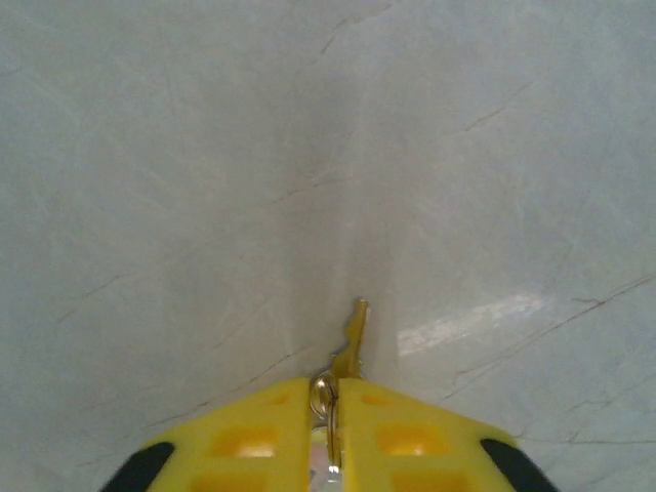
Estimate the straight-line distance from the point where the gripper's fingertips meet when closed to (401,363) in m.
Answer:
0.02

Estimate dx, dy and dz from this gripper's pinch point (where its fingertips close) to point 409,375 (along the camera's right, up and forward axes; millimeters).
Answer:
(20, 5, 3)

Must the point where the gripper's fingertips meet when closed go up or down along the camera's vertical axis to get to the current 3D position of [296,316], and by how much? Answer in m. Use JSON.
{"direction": "up", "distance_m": 0.020}

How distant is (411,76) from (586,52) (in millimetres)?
36

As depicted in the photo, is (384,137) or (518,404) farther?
(518,404)

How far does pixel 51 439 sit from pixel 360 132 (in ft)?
0.32

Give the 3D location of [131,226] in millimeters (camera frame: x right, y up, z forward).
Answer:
(-38, 4, 80)

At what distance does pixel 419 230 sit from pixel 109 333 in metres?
0.07

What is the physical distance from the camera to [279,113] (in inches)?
3.05

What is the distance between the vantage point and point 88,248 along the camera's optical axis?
8.1 cm

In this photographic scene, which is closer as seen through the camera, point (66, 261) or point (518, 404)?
point (66, 261)

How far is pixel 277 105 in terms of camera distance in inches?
3.03

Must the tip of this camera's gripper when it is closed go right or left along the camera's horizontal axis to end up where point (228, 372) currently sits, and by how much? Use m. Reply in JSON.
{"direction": "left", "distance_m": 0.022}

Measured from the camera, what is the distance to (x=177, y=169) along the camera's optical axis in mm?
78

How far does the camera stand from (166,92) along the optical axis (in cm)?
7.5

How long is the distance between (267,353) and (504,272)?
5.7 centimetres

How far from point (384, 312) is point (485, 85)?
0.05 m

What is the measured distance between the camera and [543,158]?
0.09m

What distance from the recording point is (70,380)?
88mm

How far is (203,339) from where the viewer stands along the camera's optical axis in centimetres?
8.8

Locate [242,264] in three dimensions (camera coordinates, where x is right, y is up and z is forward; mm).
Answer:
(-17, -4, 85)

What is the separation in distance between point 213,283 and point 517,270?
0.222 ft

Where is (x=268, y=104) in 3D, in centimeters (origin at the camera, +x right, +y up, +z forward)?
(-1.0, 2.7, 7.7)

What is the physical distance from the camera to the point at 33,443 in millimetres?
91
